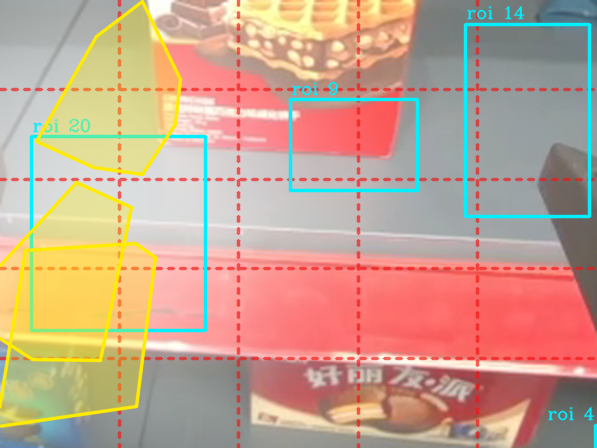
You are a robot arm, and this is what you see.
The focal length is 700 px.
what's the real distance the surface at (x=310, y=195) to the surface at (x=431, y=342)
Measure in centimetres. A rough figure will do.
~7 centimeters
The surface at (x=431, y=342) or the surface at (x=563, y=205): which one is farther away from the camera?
the surface at (x=431, y=342)
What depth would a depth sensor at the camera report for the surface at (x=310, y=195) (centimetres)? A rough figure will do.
~29 centimeters
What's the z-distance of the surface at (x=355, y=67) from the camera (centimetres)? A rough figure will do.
~29 centimeters
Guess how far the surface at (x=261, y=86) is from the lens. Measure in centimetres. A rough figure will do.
~29 centimeters
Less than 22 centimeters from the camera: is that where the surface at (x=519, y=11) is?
no
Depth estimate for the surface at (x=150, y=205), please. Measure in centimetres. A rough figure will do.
~27 centimeters
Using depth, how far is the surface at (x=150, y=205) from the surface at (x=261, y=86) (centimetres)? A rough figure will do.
~7 centimeters
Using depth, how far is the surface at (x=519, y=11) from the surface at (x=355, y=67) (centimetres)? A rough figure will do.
~17 centimeters
